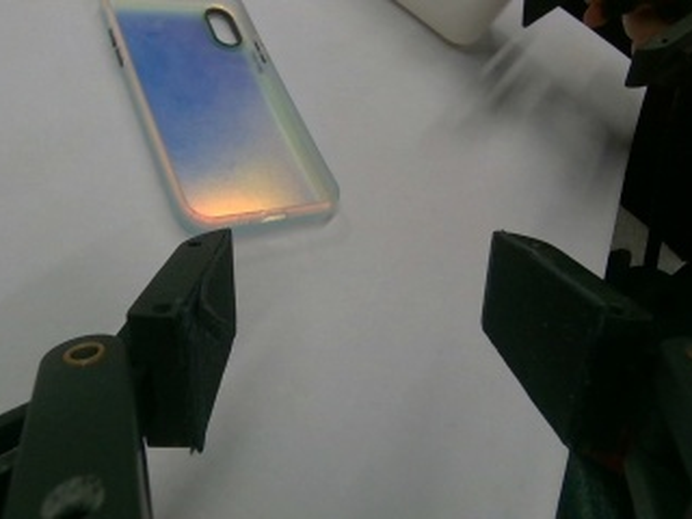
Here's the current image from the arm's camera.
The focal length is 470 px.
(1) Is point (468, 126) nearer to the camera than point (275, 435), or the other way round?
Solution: point (275, 435)
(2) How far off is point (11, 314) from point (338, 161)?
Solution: 15.7 centimetres
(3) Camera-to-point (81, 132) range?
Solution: 18.3 centimetres
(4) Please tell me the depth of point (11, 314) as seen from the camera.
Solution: 14.0 centimetres
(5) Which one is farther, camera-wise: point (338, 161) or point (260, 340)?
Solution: point (338, 161)
